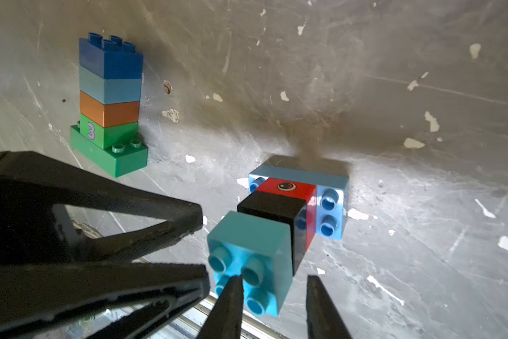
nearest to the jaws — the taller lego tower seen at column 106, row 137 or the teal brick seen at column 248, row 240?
teal brick
